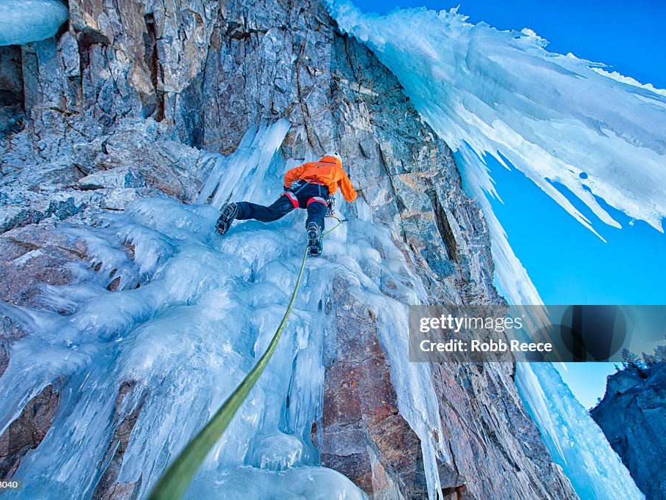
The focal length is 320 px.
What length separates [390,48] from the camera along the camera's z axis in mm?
6312

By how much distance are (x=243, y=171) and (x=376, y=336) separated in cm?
346

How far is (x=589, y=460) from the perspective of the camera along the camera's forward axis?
22.1ft

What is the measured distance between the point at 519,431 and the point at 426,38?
6624mm

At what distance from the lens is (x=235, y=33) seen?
6437 millimetres

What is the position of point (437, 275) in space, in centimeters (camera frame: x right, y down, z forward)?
(202, 49, 606)

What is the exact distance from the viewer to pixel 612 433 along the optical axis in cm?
1598

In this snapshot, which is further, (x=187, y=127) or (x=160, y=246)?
(x=187, y=127)

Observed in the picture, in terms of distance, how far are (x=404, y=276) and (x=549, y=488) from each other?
12.3ft

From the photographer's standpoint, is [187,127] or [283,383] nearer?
[283,383]

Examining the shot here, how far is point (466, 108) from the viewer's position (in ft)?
17.6

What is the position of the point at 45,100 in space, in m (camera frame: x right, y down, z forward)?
(-4.59, -2.38, 5.08)

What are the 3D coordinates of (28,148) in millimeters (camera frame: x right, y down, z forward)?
(-4461, -1485, 4653)

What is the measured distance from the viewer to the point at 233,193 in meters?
4.52

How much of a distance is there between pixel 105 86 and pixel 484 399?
7.68 m

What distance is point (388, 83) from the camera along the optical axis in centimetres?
703

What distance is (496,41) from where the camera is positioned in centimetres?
401

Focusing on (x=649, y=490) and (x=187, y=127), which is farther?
(x=649, y=490)

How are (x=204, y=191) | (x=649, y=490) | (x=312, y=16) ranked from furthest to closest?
(x=649, y=490)
(x=312, y=16)
(x=204, y=191)

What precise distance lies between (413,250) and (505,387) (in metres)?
2.85

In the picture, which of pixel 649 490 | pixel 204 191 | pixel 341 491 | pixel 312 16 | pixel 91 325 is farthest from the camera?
pixel 649 490

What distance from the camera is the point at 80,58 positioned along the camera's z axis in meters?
5.26

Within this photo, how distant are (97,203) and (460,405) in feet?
15.1
